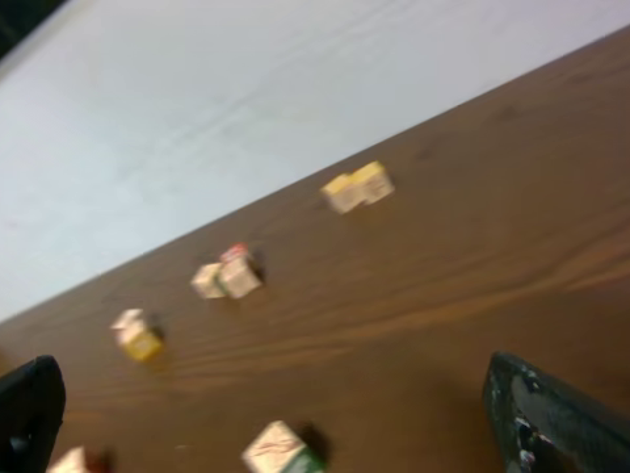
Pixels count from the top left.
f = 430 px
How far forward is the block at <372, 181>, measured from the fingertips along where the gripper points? approx. 368 mm
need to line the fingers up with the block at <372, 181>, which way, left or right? right
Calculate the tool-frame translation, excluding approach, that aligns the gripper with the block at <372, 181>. right 112 mm, down 67 mm
